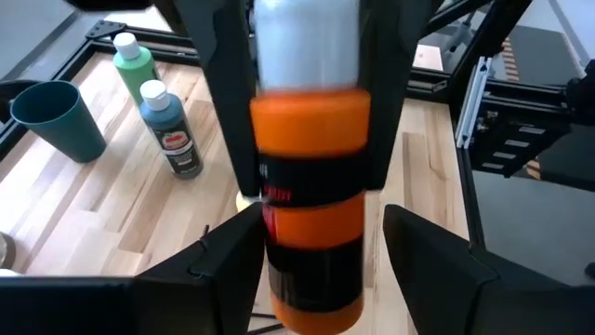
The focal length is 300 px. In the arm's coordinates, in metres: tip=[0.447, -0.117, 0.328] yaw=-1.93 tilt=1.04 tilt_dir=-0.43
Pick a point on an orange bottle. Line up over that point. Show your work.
Orange bottle: pixel (311, 199)
Going straight down, the gripper lands at: (327, 222)
Gap right in the picture ≈ -0.011 m
Gap up in the picture ≈ -0.011 m, ignoring height (the point only appears above the landing spot because of the viewpoint)
Picture right, in the arm's axes = (cos(yaw), sin(yaw)) = (cos(-1.93), sin(-1.93)) = (-0.352, -0.936)
Picture up, in the arm's axes = (-sin(yaw), cos(yaw)) = (0.936, -0.352)
Move = gap right × picture right + gap up × picture up = -0.011 × (-0.352, -0.936) + (-0.011) × (0.936, -0.352) = (-0.006, 0.014) m
Target = tip + move = (0.447, -0.117) + (-0.006, 0.014) = (0.441, -0.103) m
Distance to move = √((-0.006)² + 0.014²) = 0.015 m
Already lined up (within 0.02 m)? 0.015 < 0.02, so yes
